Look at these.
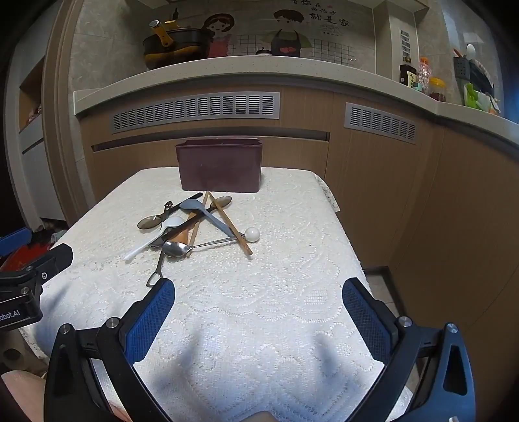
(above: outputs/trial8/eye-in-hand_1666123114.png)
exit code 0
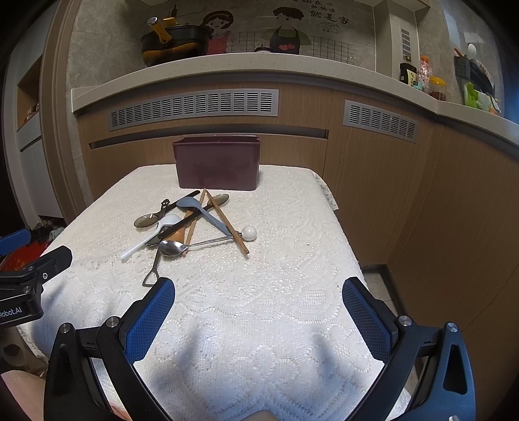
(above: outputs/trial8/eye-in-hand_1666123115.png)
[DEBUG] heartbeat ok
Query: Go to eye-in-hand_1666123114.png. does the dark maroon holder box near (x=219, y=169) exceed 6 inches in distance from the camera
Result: yes
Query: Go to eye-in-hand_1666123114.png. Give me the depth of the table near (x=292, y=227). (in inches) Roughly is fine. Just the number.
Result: 13
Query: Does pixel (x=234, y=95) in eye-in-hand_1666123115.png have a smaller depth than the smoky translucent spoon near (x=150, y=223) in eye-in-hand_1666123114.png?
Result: no
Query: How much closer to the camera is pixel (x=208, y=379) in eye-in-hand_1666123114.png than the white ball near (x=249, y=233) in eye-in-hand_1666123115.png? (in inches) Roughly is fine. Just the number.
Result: 6
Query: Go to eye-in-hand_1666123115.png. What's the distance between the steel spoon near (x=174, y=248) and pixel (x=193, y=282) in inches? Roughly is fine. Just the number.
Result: 2
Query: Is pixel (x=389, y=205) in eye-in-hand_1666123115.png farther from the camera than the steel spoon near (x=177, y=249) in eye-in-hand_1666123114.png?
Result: yes
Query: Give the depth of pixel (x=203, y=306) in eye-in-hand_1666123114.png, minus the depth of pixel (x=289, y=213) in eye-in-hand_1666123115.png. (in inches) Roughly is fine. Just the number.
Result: -6
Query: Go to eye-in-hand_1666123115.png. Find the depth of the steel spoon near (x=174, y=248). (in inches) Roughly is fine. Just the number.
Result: 10
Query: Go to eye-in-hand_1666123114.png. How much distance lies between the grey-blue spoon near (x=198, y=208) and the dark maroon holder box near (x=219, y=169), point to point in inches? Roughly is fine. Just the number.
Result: 4
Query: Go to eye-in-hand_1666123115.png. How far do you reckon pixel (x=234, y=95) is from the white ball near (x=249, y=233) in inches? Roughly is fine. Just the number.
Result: 16
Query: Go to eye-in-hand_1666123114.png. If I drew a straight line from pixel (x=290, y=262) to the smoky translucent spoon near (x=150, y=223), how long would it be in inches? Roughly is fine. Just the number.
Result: 9
